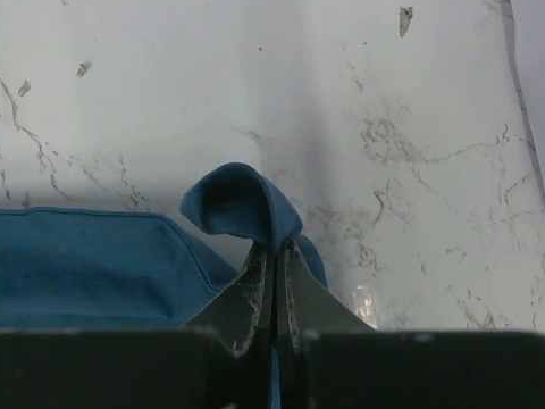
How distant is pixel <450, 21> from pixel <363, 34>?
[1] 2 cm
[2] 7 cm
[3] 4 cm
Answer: 3
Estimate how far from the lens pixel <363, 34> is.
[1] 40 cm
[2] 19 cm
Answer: 2
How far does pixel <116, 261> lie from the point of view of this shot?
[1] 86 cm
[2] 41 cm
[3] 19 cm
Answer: 3
